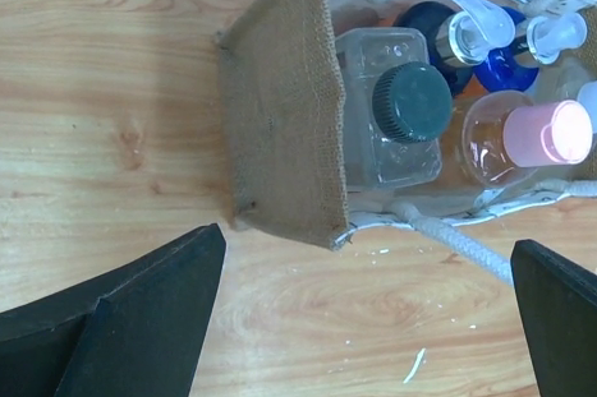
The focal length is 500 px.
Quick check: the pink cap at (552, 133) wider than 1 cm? yep
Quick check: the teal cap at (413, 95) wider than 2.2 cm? yep
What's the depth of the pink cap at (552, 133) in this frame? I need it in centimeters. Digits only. 22.7
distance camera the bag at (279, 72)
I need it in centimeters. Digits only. 27.1
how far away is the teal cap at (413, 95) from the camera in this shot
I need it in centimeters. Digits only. 21.5
